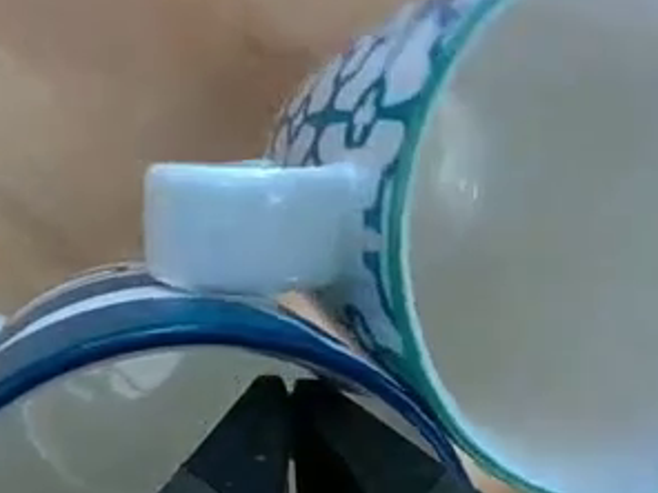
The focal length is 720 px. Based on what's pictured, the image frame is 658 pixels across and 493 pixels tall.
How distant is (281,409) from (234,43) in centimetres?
12.0

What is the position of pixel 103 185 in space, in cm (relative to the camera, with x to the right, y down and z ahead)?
(-5.7, -1.5, 17.7)

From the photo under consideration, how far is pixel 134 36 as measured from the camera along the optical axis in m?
0.175

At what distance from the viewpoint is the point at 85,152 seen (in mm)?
174

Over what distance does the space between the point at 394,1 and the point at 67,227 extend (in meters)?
0.104

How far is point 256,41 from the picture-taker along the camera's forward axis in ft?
0.612

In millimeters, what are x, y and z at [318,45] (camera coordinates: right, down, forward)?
(-3, -52, 193)

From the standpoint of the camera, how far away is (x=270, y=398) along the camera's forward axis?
0.093m

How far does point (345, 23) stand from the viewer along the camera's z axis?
195mm

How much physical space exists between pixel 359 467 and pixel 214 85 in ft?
0.428

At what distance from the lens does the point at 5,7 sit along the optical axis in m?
0.163

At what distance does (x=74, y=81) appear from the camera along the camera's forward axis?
0.561 feet

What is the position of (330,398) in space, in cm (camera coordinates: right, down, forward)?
(0.0, 2.0, 9.4)

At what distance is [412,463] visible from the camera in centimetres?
7.6

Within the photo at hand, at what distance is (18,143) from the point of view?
0.552ft
